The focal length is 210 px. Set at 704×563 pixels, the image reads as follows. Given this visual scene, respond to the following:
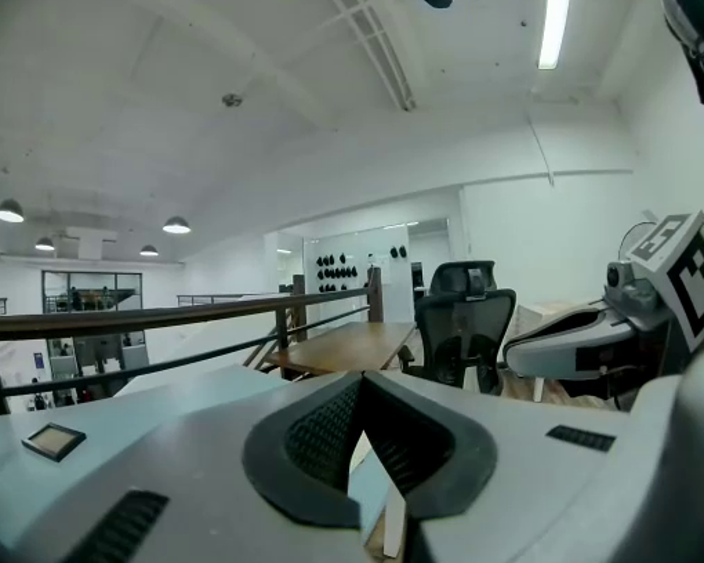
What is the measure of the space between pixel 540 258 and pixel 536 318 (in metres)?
0.87

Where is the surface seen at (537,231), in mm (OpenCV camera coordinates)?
(1982, -518, 1711)

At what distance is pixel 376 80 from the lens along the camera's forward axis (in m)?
1.93

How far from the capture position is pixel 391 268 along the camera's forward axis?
172.33 inches

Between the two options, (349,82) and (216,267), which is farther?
(216,267)

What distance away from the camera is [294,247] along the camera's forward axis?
4.95 meters

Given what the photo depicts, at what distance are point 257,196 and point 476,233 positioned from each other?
359.9 centimetres

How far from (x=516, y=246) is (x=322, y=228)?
3.86m

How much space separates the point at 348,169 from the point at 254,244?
2.53 m

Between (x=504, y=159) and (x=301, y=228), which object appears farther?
(x=301, y=228)

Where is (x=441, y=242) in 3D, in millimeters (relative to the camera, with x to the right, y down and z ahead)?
(1925, -844, 4206)

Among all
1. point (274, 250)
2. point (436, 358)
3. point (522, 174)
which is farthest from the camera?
point (274, 250)

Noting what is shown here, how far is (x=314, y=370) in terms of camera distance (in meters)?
0.85

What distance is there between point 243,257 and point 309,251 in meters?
1.61

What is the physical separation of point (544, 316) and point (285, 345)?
182.1 cm

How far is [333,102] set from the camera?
2.34 meters

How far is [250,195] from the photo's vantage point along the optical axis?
3.56 m

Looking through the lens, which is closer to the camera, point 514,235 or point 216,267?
point 514,235

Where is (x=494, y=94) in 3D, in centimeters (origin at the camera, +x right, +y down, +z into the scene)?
(179.3, -236.4, 170.0)

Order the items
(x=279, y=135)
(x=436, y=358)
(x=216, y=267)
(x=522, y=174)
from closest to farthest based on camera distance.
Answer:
(x=436, y=358) < (x=522, y=174) < (x=279, y=135) < (x=216, y=267)

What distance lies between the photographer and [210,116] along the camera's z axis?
6.727 ft

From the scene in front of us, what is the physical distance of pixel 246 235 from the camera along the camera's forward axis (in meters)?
3.70

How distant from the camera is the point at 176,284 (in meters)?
5.08
